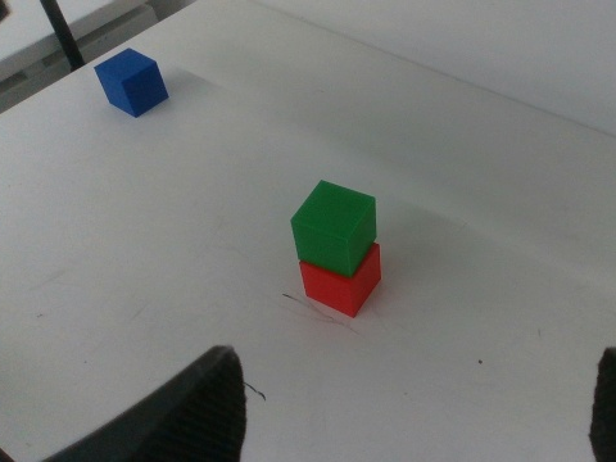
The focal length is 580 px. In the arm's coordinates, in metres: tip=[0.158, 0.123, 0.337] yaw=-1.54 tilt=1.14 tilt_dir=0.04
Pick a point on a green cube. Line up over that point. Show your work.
Green cube: at (335, 217)
Going straight down, the gripper lands: below the picture
Error right in the picture ≈ -0.055 m
Error up in the picture ≈ 0.264 m
Picture right, in the arm's axes = (cos(yaw), sin(yaw)) = (cos(-1.54), sin(-1.54)) = (0.031, -1.000)
Picture up, in the arm's axes = (-sin(yaw), cos(yaw)) = (1.000, 0.031)
Move = error right × picture right + error up × picture up = -0.055 × (0.031, -1.000) + 0.264 × (1.000, 0.031) = (0.262, 0.063) m
New position = tip + move = (0.158, 0.123) + (0.262, 0.063) = (0.420, 0.186) m
Length of the move = √(0.262² + 0.063²) = 0.269 m
Lined up to begin with (within 0.02 m)? 0.269 ≥ 0.02, so no
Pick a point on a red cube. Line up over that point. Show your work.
Red cube: at (338, 290)
Going straight down, the gripper lands: below the picture
Error right in the picture ≈ -0.057 m
Error up in the picture ≈ 0.251 m
Picture right, in the arm's axes = (cos(yaw), sin(yaw)) = (cos(-1.54), sin(-1.54)) = (0.031, -1.000)
Picture up, in the arm's axes = (-sin(yaw), cos(yaw)) = (1.000, 0.031)
Move = error right × picture right + error up × picture up = -0.057 × (0.031, -1.000) + 0.251 × (1.000, 0.031) = (0.249, 0.065) m
New position = tip + move = (0.158, 0.123) + (0.249, 0.065) = (0.407, 0.188) m
Length of the move = √(0.249² + 0.065²) = 0.257 m
Lined up to begin with (within 0.02 m)? 0.257 ≥ 0.02, so no
